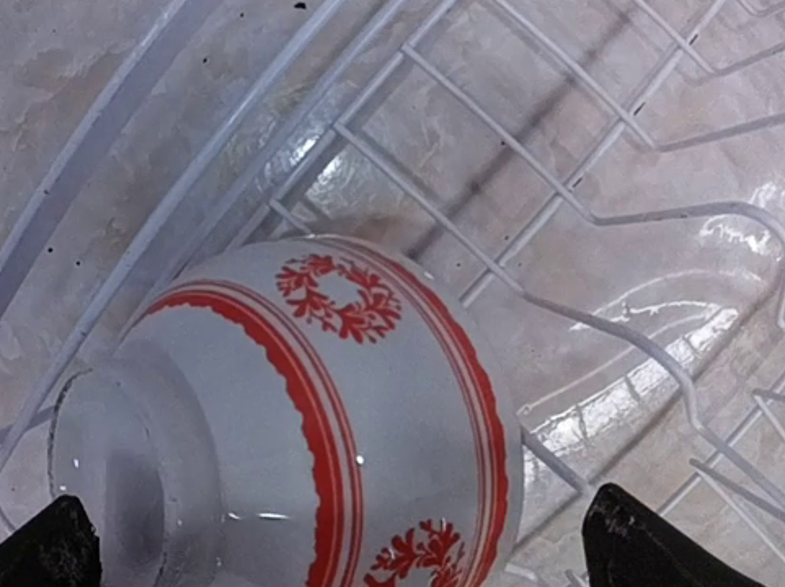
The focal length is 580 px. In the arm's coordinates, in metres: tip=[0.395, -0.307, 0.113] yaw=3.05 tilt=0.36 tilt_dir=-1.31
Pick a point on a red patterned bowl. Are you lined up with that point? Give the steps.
Red patterned bowl: at (289, 455)
Spot straight below the gripper: (336, 529)
Error right in the picture ≈ -0.008 m
Error up in the picture ≈ 0.017 m
Picture right, in the arm's axes = (cos(yaw), sin(yaw)) = (cos(3.05), sin(3.05)) = (-0.996, 0.091)
Picture up, in the arm's axes = (-sin(yaw), cos(yaw)) = (-0.091, -0.996)
Move = error right × picture right + error up × picture up = -0.008 × (-0.996, 0.091) + 0.017 × (-0.091, -0.996) = (0.006, -0.018) m
Goal = tip + move = (0.395, -0.307) + (0.006, -0.018) = (0.401, -0.325) m
Distance to move = √(0.006² + (-0.018)²) = 0.019 m
Lined up (within 0.02 m)? 0.019 < 0.02, so yes
